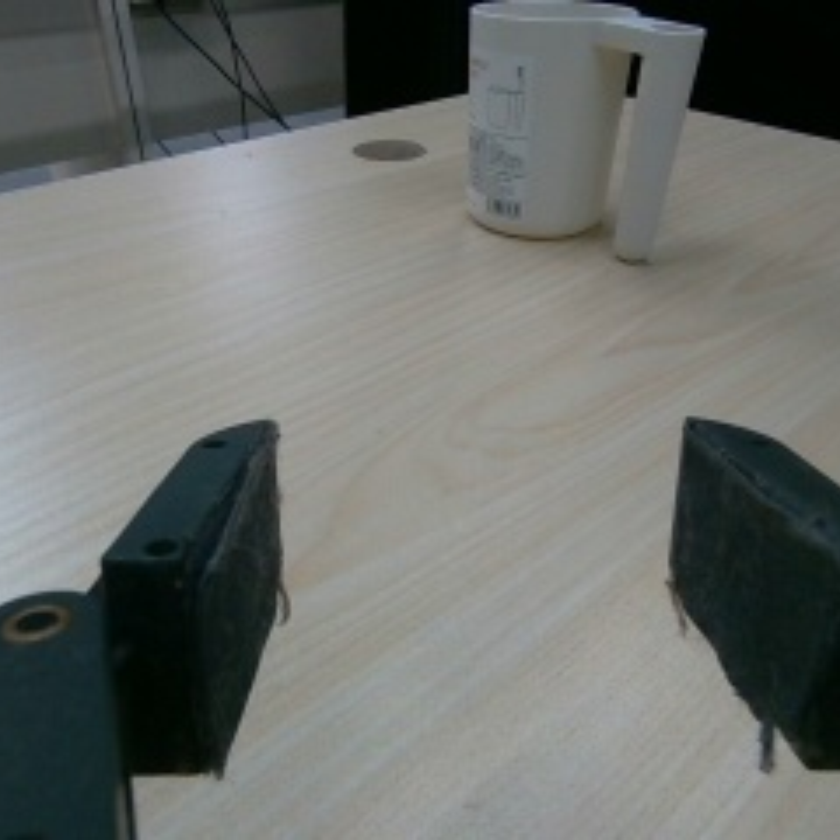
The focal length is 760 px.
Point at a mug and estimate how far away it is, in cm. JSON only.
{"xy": [551, 47], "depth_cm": 31.8}
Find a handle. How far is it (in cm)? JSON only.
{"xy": [663, 43], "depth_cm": 29.3}
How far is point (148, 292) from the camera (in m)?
0.323
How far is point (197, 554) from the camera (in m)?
0.072
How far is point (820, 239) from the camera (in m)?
0.383
